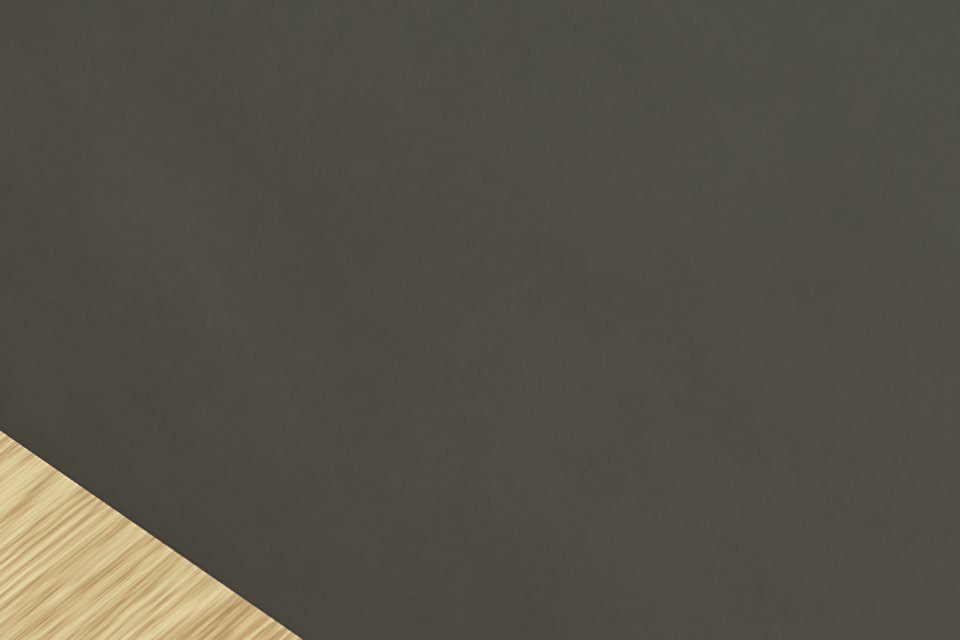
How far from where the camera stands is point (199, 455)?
0.440 m

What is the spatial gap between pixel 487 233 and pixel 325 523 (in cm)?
9.7

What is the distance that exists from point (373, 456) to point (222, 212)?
4.9 centimetres

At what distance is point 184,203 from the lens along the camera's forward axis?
396 millimetres

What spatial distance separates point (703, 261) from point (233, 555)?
168 mm

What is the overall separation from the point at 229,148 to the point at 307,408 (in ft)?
0.170

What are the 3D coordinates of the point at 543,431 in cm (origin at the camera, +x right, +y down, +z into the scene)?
(1.0, 1.7, 35.9)

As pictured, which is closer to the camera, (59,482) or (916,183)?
(916,183)

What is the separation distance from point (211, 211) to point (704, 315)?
0.107m

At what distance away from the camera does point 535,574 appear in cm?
38.2

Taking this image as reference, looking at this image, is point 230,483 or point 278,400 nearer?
point 278,400

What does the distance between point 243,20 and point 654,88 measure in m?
0.082

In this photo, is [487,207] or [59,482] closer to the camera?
[487,207]

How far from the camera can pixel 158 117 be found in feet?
1.270

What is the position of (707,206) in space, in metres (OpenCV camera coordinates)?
(0.030, -0.015, 0.307)

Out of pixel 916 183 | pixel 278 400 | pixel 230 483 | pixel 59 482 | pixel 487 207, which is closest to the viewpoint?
pixel 916 183

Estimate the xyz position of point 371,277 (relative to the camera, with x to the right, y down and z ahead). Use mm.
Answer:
(-17, -7, 369)

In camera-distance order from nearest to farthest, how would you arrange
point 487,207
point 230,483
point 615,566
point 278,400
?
1. point 487,207
2. point 615,566
3. point 278,400
4. point 230,483

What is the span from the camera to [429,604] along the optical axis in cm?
41.1

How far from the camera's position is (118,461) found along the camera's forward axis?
18.29 inches

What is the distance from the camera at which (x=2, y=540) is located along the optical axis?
1.546ft

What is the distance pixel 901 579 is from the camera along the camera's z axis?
1.050 ft

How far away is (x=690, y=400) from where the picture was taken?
1.085ft
